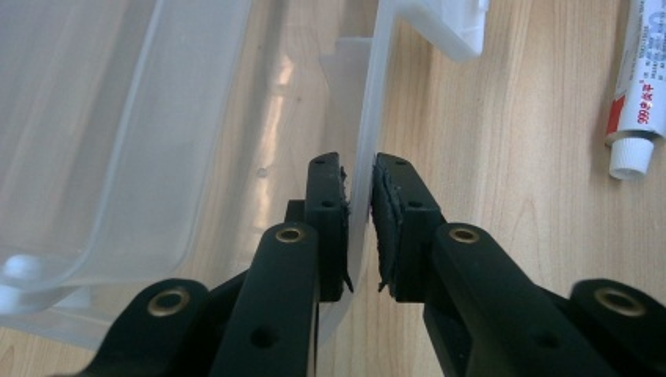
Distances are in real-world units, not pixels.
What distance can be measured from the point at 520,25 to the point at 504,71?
32 mm

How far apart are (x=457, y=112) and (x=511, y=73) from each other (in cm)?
3.9

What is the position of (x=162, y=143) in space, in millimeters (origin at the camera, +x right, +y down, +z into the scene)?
(-116, -31, 231)

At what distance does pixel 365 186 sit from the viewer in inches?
4.07

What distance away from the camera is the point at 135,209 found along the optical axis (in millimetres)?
224

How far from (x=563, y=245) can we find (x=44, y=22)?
14.96 inches

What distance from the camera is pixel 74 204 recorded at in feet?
0.753

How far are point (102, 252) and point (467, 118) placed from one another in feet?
0.785

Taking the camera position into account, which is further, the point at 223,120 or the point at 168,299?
the point at 223,120

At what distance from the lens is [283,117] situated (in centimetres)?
21.8

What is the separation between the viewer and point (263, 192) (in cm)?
21.0

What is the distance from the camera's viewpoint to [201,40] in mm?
241

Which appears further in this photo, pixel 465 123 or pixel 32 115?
pixel 32 115

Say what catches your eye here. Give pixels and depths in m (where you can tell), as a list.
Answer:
- clear plastic storage box [118, 157]
- light wooden table [519, 157]: 0.184 m

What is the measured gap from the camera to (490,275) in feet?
0.206

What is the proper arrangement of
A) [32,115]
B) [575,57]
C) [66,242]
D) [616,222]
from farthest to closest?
[32,115], [66,242], [575,57], [616,222]

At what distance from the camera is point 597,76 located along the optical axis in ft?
0.612

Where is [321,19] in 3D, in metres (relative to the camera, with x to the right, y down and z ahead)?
(-0.008, -0.113, 0.226)
